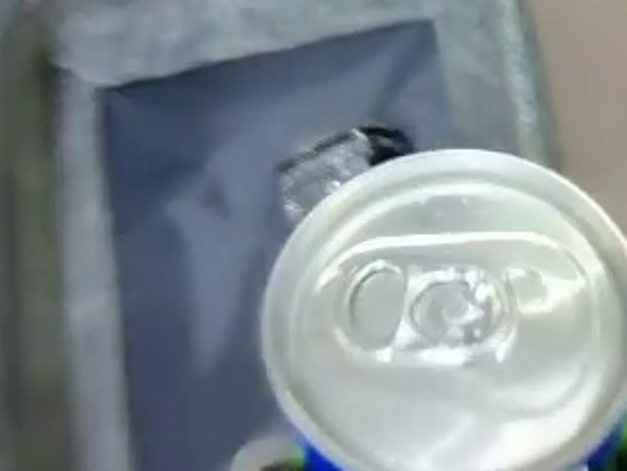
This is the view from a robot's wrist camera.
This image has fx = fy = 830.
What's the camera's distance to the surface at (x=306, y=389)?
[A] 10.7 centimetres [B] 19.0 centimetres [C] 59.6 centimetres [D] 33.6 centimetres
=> A
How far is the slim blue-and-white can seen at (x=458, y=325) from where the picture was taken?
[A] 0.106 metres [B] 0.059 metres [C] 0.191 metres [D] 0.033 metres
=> A
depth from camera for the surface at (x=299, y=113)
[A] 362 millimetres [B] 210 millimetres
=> A
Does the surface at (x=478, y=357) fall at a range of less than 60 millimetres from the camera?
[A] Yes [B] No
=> B
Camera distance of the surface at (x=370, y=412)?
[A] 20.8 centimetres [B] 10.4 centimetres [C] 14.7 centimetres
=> B
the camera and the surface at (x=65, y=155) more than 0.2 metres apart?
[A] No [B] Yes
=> B
